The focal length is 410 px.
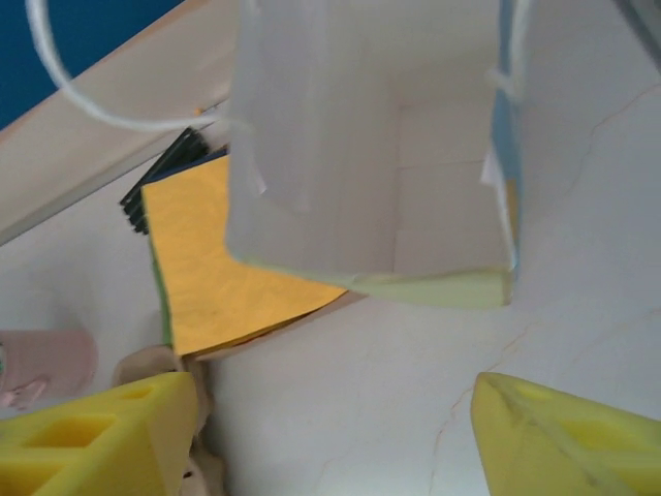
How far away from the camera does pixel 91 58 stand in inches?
17.86

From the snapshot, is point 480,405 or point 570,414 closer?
point 570,414

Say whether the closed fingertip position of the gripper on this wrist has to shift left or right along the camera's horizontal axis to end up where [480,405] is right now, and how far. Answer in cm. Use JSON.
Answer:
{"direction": "right", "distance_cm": 3.3}

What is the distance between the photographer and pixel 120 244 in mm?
574

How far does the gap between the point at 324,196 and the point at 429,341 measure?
8.05 inches

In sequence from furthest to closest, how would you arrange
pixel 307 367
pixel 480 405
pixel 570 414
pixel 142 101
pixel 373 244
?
pixel 142 101
pixel 307 367
pixel 373 244
pixel 480 405
pixel 570 414

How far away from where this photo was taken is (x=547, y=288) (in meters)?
0.359

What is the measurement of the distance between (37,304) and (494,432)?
2.388ft

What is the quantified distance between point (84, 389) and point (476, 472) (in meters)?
0.505

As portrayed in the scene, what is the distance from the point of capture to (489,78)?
41.4cm

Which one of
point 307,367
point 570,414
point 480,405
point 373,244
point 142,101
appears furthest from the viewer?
point 142,101

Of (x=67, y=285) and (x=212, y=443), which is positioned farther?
(x=67, y=285)

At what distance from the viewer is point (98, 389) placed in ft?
1.778

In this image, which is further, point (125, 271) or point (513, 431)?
point (125, 271)

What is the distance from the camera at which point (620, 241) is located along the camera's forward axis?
0.344 metres

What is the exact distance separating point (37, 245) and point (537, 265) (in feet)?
2.355

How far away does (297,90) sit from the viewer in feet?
0.753

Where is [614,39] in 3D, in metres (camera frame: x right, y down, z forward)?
(0.267, -0.195, 0.376)

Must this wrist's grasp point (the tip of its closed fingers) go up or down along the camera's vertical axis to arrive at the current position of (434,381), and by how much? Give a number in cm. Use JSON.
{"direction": "down", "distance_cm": 9.3}

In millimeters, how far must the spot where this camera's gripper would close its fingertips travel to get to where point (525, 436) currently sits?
41

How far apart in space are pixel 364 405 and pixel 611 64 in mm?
399

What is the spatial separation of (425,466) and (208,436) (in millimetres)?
246

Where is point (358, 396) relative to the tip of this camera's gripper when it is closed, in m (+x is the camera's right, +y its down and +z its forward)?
(0.029, 0.115, 0.313)

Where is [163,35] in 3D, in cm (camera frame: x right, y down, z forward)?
(-18.6, -24.0, 45.4)

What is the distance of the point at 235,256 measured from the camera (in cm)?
17.1

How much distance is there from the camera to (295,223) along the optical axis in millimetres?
221

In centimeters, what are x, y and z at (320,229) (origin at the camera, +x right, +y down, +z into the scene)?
(-0.5, -1.1, 25.3)
